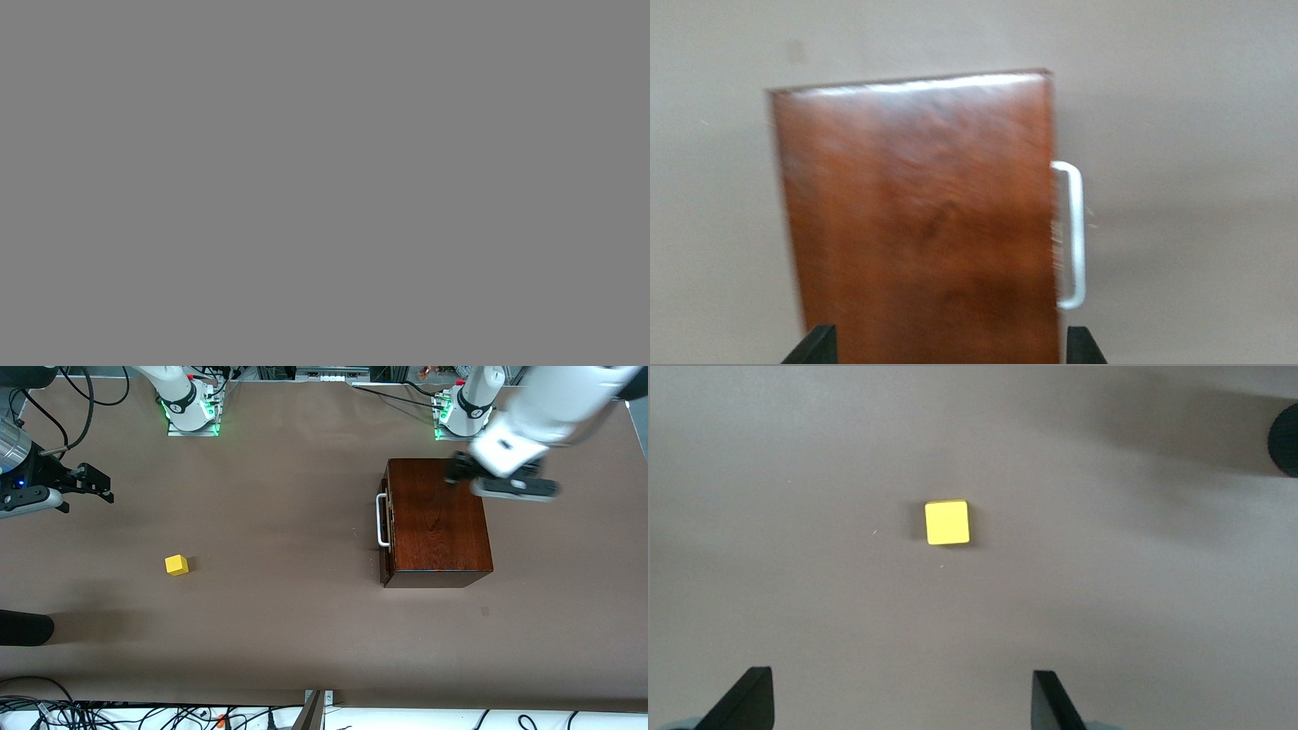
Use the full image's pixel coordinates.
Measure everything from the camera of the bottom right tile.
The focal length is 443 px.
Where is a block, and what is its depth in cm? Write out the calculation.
Location: (947, 523)
Endpoints: (924, 524), (970, 522)
Size in pixels = sqrt((970 - 924)^2 + (524 - 522)^2) = 46 px
Actual size: about 5.4 cm
Distance = focal length * actual size / size in pixels = 443 * 5.4 / 46 = 52.0 cm
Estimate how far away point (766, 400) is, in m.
0.568
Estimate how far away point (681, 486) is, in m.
0.585
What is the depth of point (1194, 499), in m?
0.555
